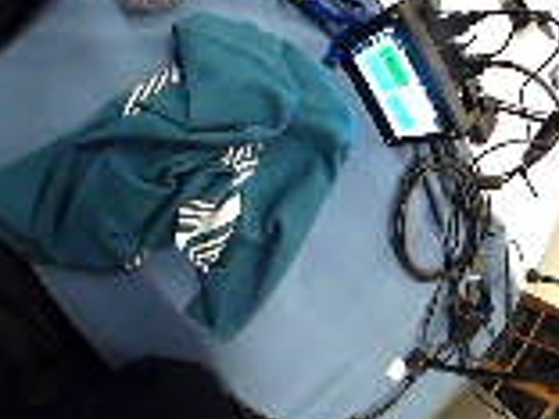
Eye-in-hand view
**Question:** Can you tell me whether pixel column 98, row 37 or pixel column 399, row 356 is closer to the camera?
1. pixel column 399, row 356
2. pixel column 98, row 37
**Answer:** 2

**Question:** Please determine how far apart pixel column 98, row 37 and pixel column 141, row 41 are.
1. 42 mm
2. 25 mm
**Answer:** 1

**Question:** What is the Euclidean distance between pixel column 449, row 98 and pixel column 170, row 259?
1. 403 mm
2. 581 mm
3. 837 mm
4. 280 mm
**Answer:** 4

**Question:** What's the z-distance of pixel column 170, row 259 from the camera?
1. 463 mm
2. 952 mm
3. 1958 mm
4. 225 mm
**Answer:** 4

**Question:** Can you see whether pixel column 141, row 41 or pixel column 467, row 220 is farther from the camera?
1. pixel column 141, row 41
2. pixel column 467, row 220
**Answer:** 2

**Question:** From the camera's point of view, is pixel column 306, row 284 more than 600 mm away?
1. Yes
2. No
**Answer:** 2

